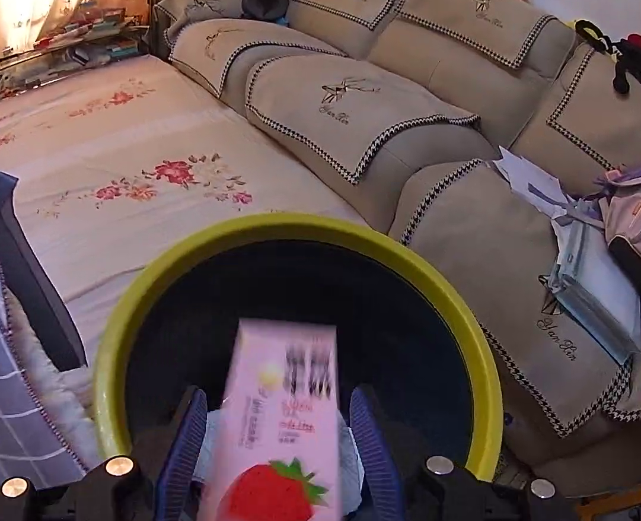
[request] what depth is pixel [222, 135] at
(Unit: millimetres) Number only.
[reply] 1212
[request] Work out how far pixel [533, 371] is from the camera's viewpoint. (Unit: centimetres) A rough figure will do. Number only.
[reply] 64
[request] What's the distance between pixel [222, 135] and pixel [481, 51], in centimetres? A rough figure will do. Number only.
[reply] 99
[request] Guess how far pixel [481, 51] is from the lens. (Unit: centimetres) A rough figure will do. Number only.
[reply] 107
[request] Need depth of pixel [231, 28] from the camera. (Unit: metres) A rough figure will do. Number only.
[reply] 1.31
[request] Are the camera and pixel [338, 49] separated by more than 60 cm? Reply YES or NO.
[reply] YES.
